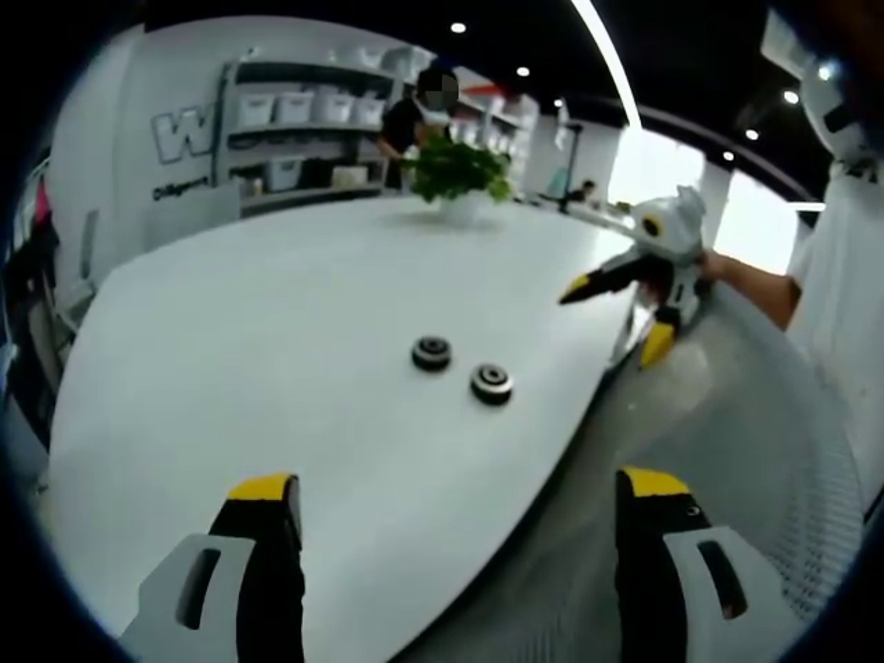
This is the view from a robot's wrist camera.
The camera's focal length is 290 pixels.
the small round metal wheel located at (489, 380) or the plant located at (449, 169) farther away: the plant
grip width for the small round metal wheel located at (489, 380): 40 mm
